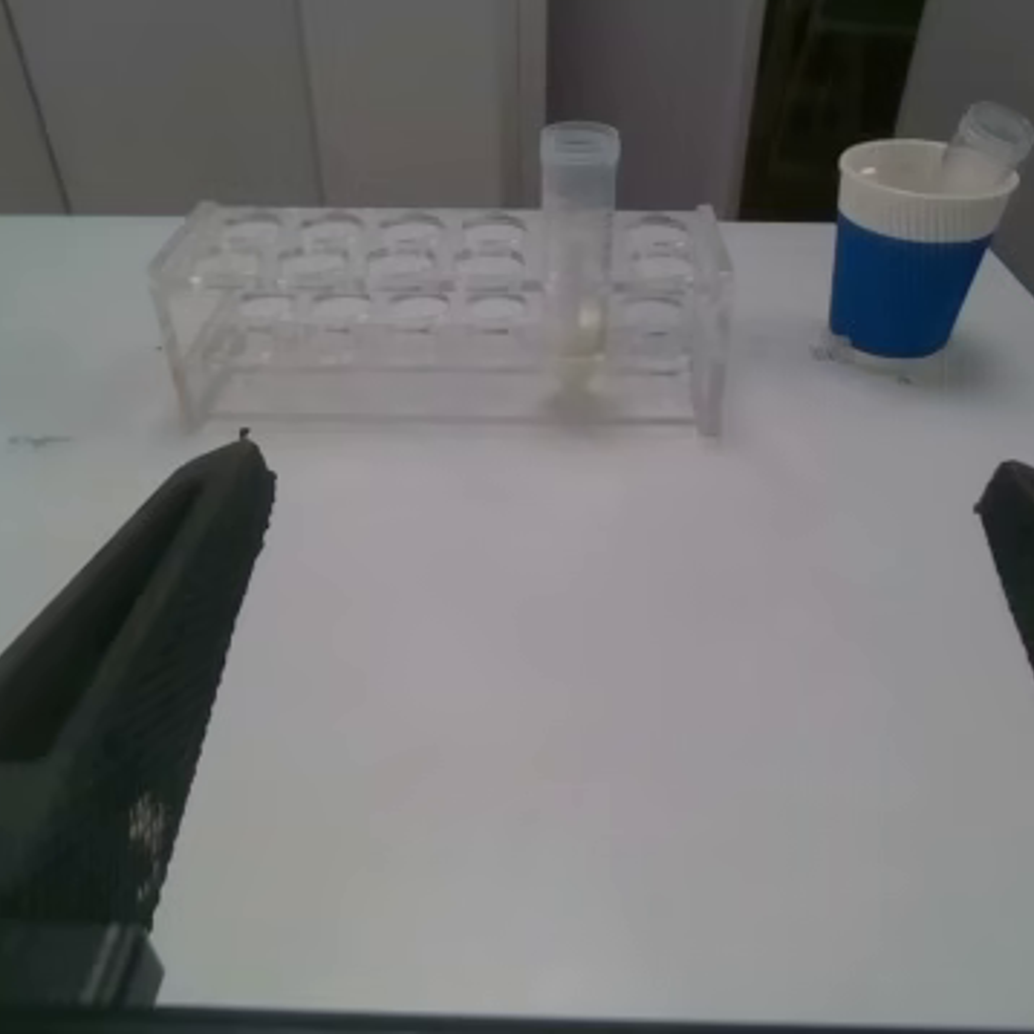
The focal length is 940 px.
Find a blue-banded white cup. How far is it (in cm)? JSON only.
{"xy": [917, 229], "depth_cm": 40.7}
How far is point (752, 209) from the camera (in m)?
2.457
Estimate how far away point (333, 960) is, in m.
0.233
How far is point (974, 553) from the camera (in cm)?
35.1
